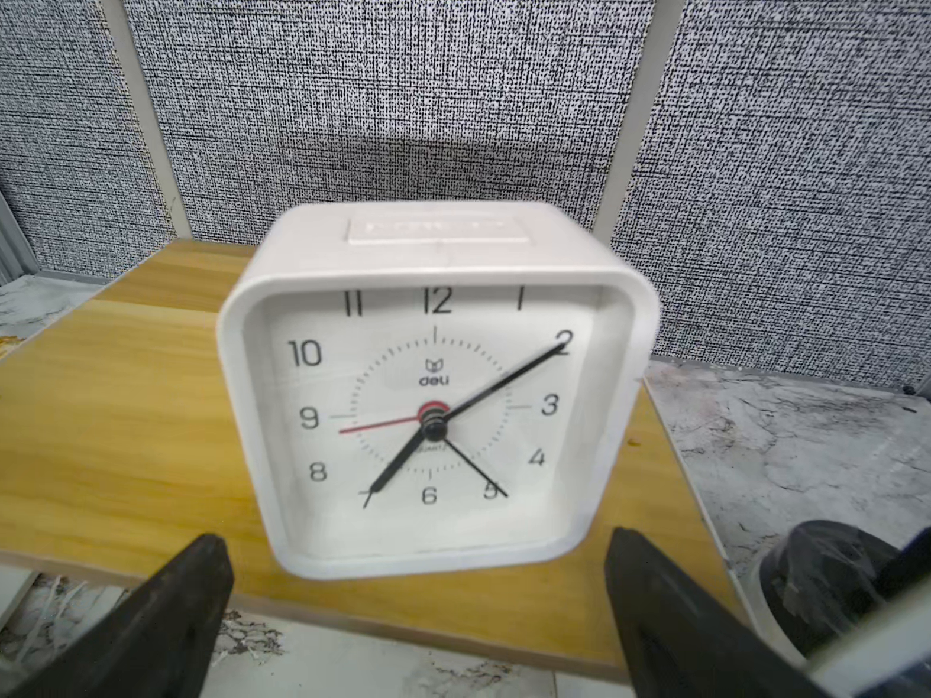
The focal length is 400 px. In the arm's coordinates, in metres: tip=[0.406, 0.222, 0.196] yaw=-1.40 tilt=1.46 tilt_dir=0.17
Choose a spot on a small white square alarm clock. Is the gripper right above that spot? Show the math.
Small white square alarm clock: at (436, 389)
Where the gripper would land: (420, 611)
Gap right in the image ≈ 0.003 m
Gap up in the image ≈ 0.024 m
Image right, in the arm's axes = (cos(yaw), sin(yaw)) = (cos(-1.40), sin(-1.40)) = (0.170, -0.985)
Image up, in the arm's axes = (-sin(yaw), cos(yaw)) = (0.985, 0.170)
Move = gap right · image right + gap up · image up = 0.003 · (0.170, -0.985) + 0.024 · (0.985, 0.170) = (0.024, 0.001) m
Goal = tip + move = (0.406, 0.222) + (0.024, 0.001) = (0.430, 0.223) m
Length of the move = √(0.024² + 0.001²) = 0.024 m
Lined up (within 0.02 m)? 0.024 ≥ 0.02, so no
